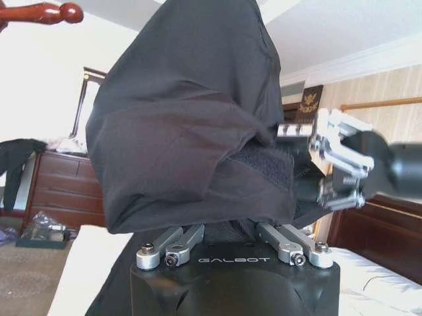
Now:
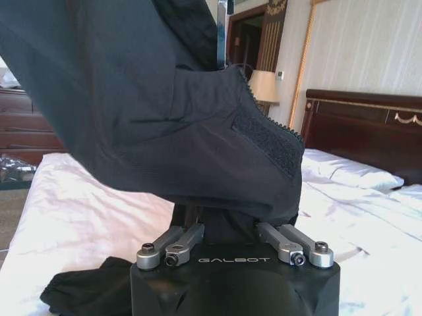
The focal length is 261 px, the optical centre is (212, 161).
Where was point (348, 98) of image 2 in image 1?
[381, 201]
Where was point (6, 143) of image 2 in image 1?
[46, 201]
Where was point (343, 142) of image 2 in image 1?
[376, 246]
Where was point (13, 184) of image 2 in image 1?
[41, 243]
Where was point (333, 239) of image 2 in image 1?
out of view
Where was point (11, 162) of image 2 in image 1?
[45, 219]
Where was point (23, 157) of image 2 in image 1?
[56, 216]
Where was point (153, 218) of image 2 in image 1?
out of view
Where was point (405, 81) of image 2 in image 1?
out of view
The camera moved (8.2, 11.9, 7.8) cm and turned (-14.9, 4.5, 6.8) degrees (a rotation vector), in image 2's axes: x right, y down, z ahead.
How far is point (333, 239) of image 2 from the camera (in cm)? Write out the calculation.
Match in image 1: out of view, so can't triangulate
Depth ≈ 89.8 cm
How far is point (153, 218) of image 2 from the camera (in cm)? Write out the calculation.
Match in image 1: out of view, so can't triangulate
Depth ≈ 88.8 cm
